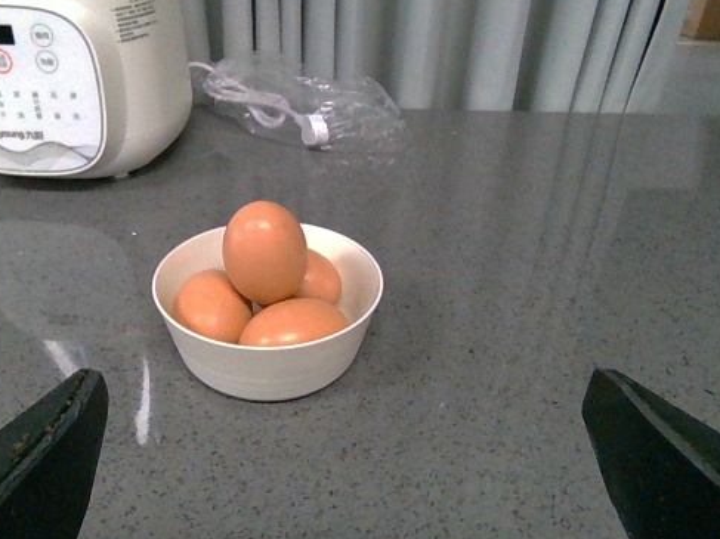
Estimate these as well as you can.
Query: What's the minimum gripper opening that fits around the egg at (263, 238)?
1: 1 cm
2: 7 cm
3: 4 cm
4: 2 cm
Result: 3: 4 cm
Query: Camera-to-egg at (263, 238) range?
1: 13 cm
2: 3 cm
3: 6 cm
4: 28 cm
Result: 4: 28 cm
Query: How far is the white bowl at (237, 371) from the egg at (263, 238)?
1: 6 cm
2: 4 cm
Result: 1: 6 cm
